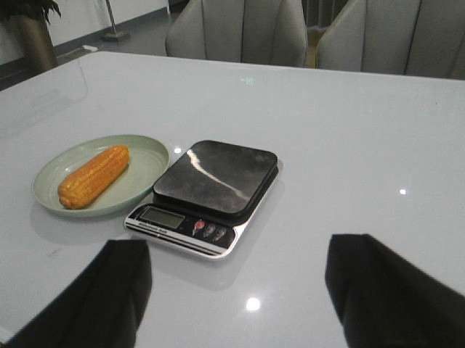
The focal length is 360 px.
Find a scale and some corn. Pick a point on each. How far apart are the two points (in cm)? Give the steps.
Scale: pixel (208, 195), depth ≈ 44.9 cm
Corn: pixel (89, 180), depth ≈ 49.4 cm
Gap across the image ≈ 16.7 cm
Depth gap = 49.4 − 44.9 = 4.5 cm
Distance = √(gap across the image² + depth gap²) = √(16.7² + 4.5²) = 17.3 cm
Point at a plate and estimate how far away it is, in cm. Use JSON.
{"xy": [149, 156], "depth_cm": 59.2}
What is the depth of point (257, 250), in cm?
41.9
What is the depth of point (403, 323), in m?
0.075
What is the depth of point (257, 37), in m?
1.208
